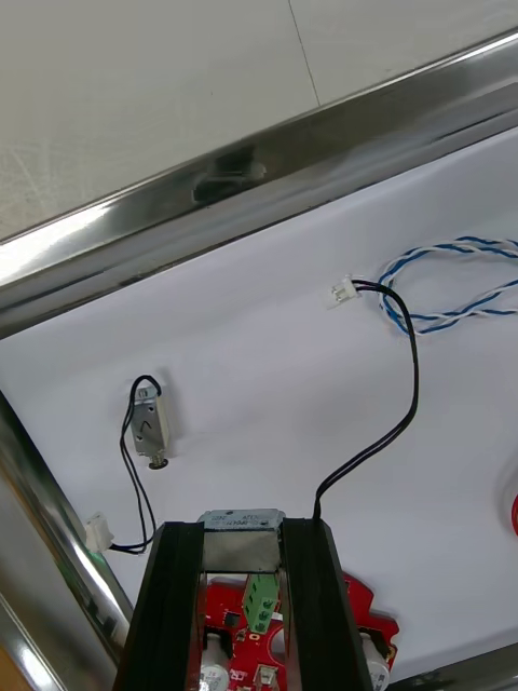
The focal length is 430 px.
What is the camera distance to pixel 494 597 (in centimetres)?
18.2

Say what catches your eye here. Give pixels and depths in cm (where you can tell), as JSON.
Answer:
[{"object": "black cable", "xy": [416, 380]}, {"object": "metal tray", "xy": [270, 162], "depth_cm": 10.7}, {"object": "red circuit board", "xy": [362, 636]}]

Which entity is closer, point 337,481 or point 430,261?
point 430,261

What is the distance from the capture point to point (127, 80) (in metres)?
0.128

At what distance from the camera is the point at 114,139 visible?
5.19 inches

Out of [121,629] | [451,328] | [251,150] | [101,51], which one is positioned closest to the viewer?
[251,150]

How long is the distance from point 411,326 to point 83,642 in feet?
0.570

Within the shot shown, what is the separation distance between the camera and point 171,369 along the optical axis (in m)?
0.150

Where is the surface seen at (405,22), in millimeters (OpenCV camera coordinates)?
(47, -95, 127)

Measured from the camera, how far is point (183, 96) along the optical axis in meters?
0.129

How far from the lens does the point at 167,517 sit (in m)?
0.165

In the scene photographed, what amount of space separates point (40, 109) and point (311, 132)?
0.281ft

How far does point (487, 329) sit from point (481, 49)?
88 mm

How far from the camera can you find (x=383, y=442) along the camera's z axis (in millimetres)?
160

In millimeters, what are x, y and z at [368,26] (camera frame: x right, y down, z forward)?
(36, -93, 127)

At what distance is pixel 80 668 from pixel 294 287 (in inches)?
6.46

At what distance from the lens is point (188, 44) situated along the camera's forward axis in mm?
126

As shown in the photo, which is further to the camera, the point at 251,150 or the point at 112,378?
the point at 112,378
